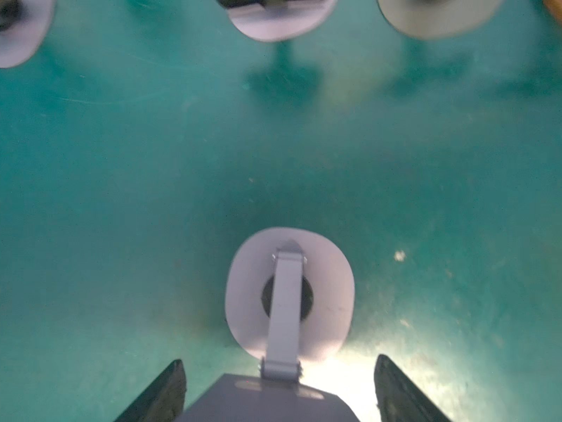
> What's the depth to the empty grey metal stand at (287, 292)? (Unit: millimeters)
Approx. 124 millimeters.
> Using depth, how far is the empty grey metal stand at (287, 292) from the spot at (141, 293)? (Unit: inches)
Approx. 4 inches.
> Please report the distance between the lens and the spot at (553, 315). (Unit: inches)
Approx. 5 inches.
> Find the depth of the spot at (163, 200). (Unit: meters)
Approx. 0.17 meters.
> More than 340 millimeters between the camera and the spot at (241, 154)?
No.
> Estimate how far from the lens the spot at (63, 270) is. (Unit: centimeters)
Approx. 17 centimeters.
